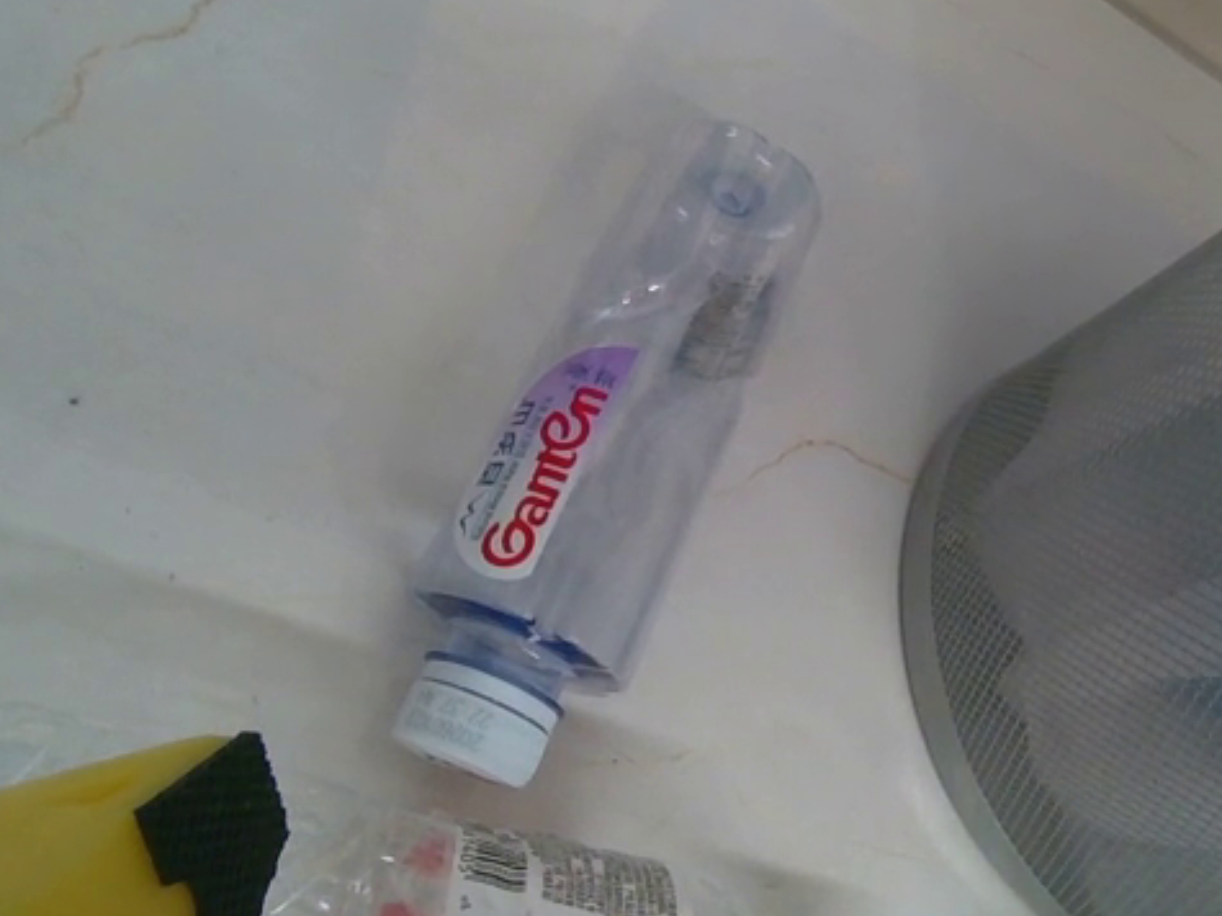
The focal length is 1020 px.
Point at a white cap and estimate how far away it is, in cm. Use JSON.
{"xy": [469, 719], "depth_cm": 20.9}
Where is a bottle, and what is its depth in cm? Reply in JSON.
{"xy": [541, 575], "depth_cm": 21.4}
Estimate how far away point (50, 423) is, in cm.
22.8
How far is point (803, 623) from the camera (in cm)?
29.9
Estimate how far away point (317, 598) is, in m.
0.241
